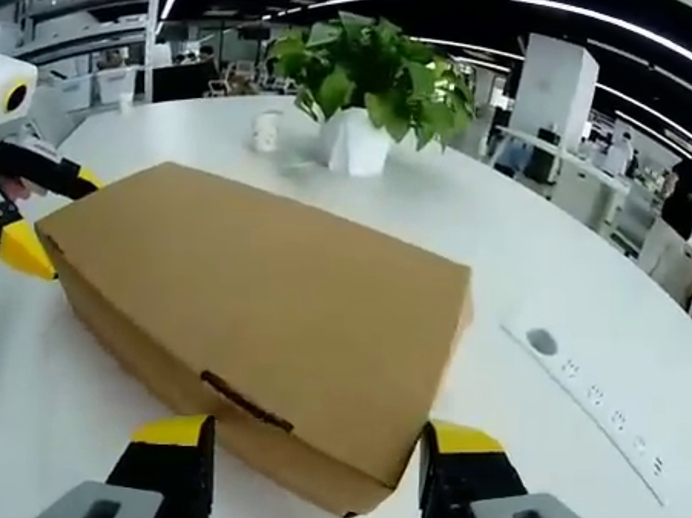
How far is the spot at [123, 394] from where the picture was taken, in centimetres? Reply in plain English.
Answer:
17.0 cm from the camera.
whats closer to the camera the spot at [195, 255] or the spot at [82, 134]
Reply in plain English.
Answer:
The nearer one is the spot at [195, 255].
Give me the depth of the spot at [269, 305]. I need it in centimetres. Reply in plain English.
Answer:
13.7 cm, roughly.
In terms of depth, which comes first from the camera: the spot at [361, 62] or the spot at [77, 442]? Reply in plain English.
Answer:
The spot at [77, 442] sits closer.
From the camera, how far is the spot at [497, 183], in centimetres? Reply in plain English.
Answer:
I'd estimate 78.6 cm.
